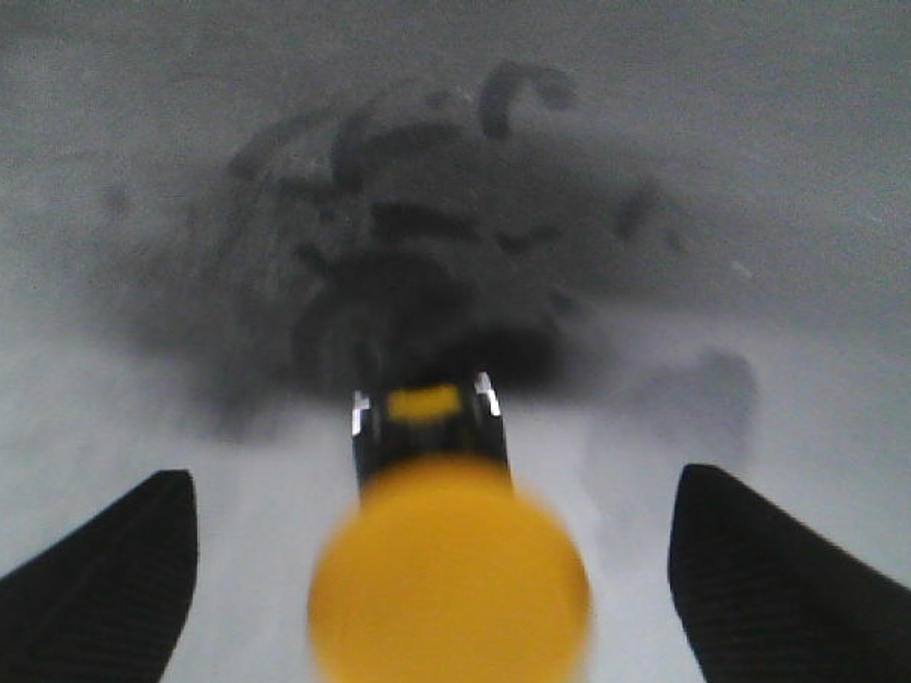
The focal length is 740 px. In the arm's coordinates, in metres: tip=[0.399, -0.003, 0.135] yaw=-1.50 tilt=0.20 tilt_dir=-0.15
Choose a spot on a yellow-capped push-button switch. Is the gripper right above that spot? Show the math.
Yellow-capped push-button switch: pixel (450, 585)
Going straight down, the gripper lands at: (436, 522)
Error right in the image ~ 0.002 m
Error up in the image ~ -0.002 m
Image right, in the arm's axes = (cos(yaw), sin(yaw)) = (cos(-1.50), sin(-1.50)) = (0.071, -0.997)
Image up, in the arm's axes = (-sin(yaw), cos(yaw)) = (0.997, 0.071)
Move = error right * image right + error up * image up = 0.002 * (0.071, -0.997) + (-0.002) * (0.997, 0.071) = (-0.002, -0.002) m
Target = tip + move = (0.399, -0.003) + (-0.002, -0.002) = (0.397, -0.005) m
Distance to move = sqrt((-0.002)**2 + (-0.002)**2) = 0.003 m
Lined up (within 0.02 m)? 0.003 < 0.02, so yes
